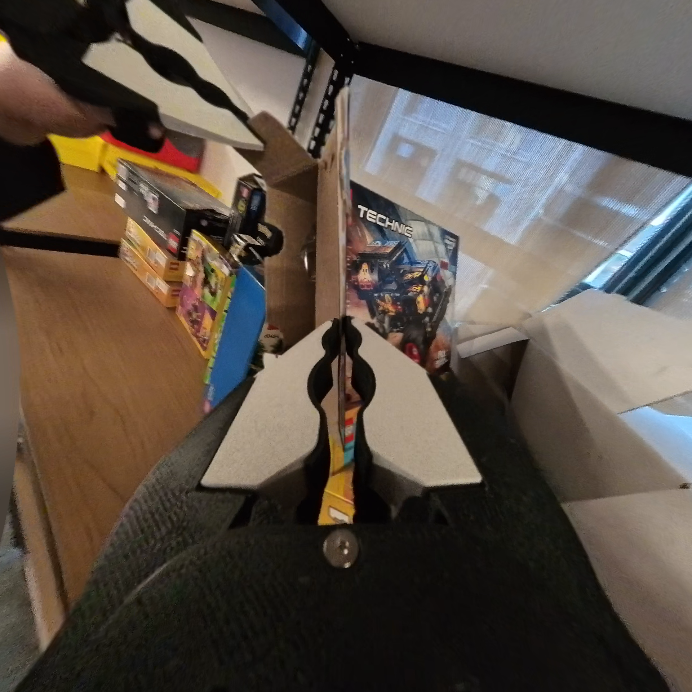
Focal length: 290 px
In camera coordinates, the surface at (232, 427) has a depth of 78 mm.
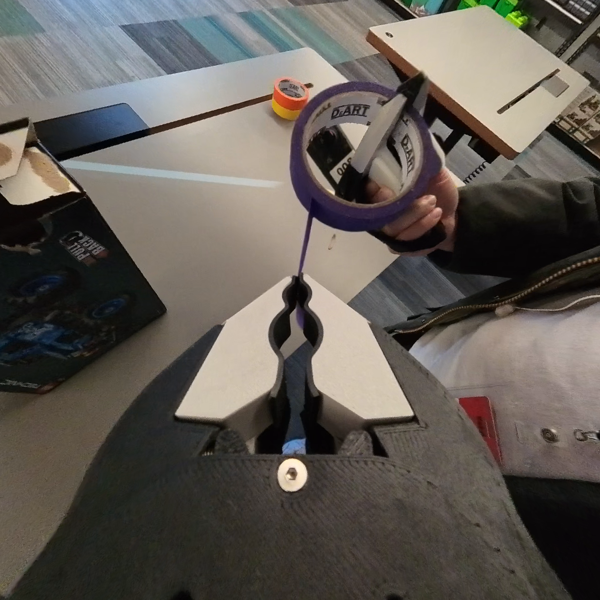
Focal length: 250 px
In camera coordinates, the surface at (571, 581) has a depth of 152 mm.
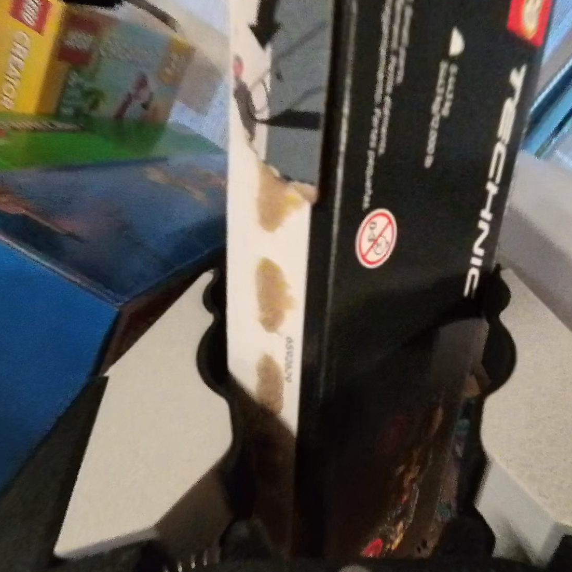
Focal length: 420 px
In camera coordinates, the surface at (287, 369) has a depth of 88 mm.
